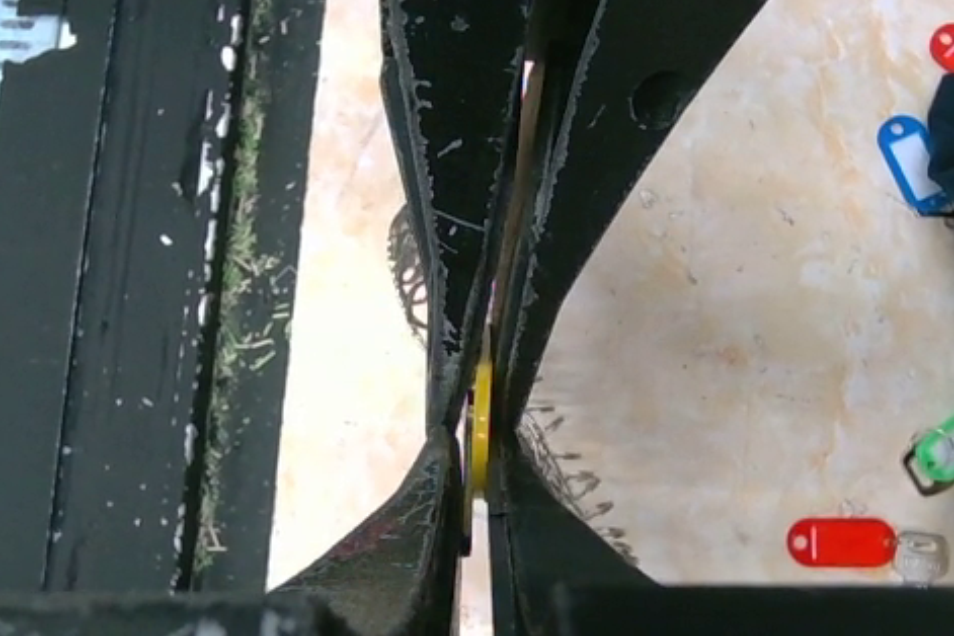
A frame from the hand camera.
If I poke the green-tagged key at <952, 448> on its right side, will it slide toward the centre of the photo? Yes.
Is a rightward sweep from the image centre the one that risks meeting the red-tagged key at <821, 543>? Yes.
